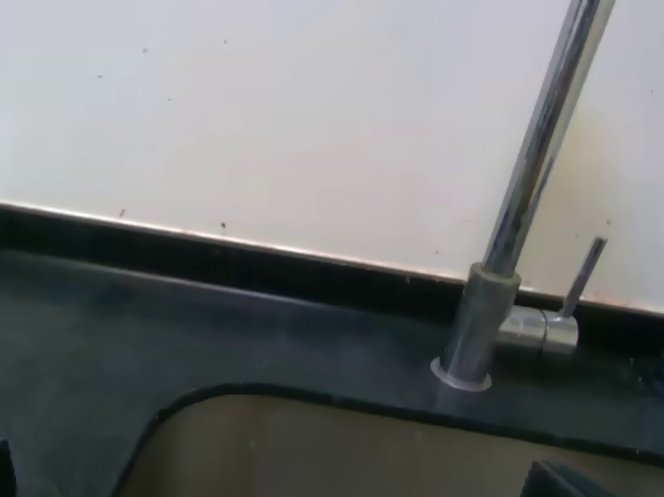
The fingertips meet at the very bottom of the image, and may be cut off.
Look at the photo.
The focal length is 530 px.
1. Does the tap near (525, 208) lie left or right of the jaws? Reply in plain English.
Right, that's it.
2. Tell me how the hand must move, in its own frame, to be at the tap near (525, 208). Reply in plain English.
Shift 17.5 cm right, 4.4 cm down and 28.3 cm forward.
